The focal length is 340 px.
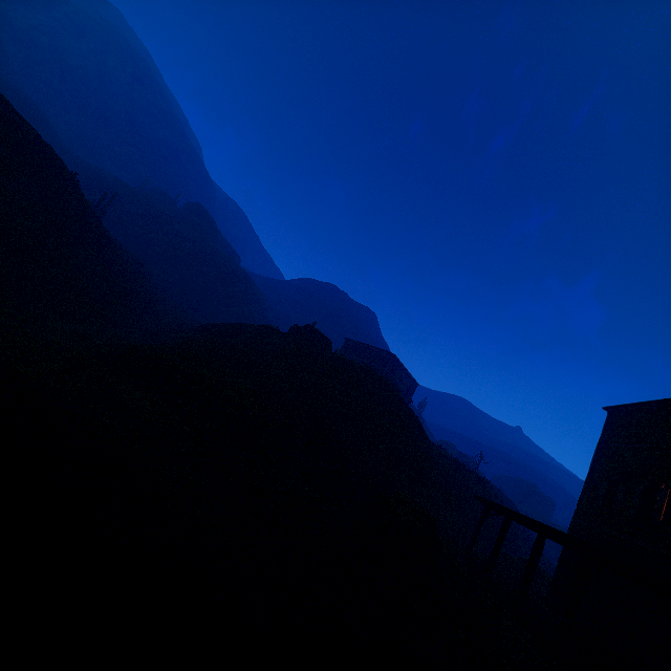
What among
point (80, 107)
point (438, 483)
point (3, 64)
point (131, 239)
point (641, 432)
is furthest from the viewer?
point (80, 107)

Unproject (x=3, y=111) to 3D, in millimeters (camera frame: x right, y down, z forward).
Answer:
(-20832, -14053, 21062)

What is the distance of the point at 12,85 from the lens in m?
50.6

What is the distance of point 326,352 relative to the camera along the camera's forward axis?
27.1 m

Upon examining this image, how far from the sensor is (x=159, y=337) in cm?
2830

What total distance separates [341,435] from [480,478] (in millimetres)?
19416

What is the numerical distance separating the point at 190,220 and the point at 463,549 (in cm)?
6195

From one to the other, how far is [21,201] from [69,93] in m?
73.5

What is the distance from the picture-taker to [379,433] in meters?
21.9

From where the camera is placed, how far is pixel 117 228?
1921 inches

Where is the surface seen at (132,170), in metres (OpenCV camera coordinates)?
(-43.88, -35.71, 72.56)

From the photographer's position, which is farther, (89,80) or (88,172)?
(89,80)

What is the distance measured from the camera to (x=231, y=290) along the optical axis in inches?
2251

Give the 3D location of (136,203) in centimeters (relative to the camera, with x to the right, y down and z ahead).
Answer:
(-3146, -2083, 5312)

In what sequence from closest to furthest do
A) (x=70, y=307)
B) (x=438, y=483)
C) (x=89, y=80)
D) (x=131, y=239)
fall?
(x=70, y=307)
(x=438, y=483)
(x=131, y=239)
(x=89, y=80)

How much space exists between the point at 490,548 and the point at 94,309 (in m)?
33.0

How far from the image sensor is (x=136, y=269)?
36.6 metres

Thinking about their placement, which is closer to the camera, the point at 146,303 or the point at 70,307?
the point at 70,307

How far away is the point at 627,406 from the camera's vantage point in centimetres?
1673

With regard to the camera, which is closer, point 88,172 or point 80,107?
point 88,172

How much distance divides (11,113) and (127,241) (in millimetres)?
27998

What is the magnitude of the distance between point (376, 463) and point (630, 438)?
41.1 feet

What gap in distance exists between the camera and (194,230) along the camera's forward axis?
196 ft
